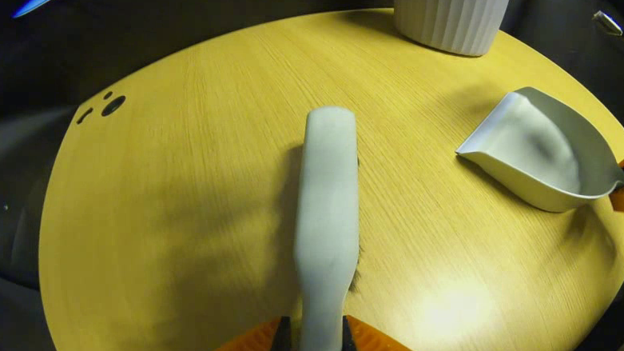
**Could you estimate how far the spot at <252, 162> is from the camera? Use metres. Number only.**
0.211

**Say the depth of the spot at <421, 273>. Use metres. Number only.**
0.151

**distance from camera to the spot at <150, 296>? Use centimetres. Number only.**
15.1

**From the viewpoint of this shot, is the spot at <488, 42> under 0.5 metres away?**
yes

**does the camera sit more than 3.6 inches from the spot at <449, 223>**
yes

